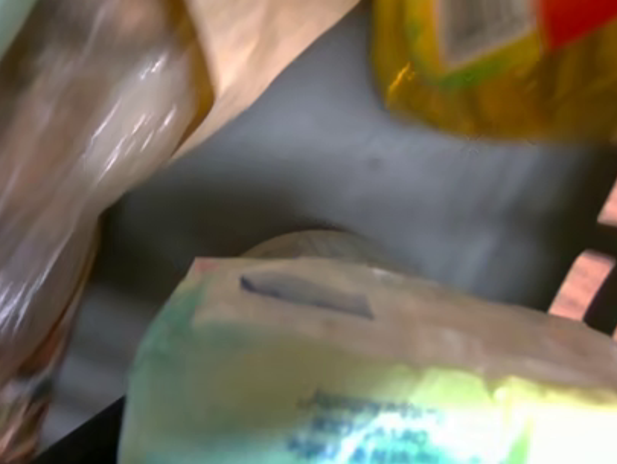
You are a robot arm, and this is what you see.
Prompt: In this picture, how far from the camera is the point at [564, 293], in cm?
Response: 13.5 cm.

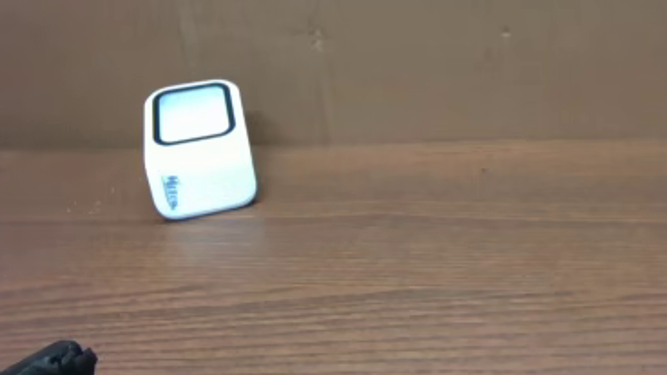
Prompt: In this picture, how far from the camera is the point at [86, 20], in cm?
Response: 67.1 cm.

